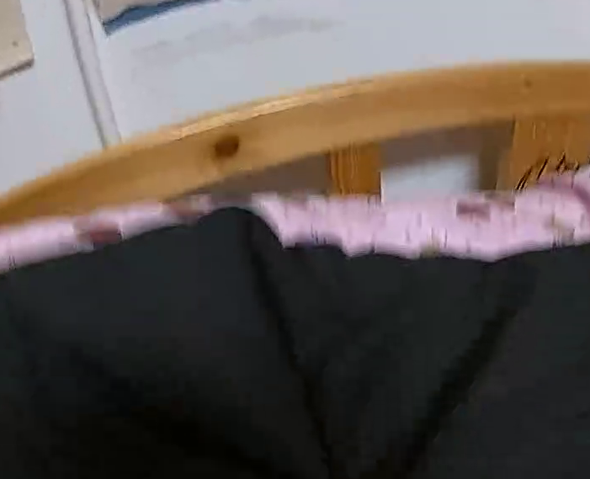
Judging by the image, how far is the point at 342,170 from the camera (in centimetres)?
45.4

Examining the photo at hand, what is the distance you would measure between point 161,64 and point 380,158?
22.5 cm

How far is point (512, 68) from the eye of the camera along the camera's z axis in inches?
17.37

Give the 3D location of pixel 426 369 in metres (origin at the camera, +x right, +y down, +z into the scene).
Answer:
(0.035, 0.034, 0.131)

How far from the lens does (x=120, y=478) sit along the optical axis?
5.04 inches

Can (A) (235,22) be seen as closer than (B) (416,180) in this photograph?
Yes

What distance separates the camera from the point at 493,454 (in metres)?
0.111

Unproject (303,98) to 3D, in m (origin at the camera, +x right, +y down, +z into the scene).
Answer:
(0.003, -0.116, 0.418)

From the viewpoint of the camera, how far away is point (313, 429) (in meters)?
0.133

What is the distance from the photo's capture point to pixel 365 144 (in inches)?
17.64

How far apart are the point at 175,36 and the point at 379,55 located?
7.24 inches

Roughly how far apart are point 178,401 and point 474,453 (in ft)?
0.267

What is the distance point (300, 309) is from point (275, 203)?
4.13 inches

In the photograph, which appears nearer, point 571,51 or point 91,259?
point 91,259

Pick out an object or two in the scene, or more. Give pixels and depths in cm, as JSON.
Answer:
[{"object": "pine bed rail", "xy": [401, 102], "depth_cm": 43.1}, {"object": "black coat", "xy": [148, 439], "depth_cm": 13.8}]

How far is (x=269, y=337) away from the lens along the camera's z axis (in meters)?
0.150

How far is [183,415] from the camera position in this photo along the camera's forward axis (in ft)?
0.450

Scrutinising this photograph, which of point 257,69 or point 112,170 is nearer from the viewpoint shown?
point 112,170
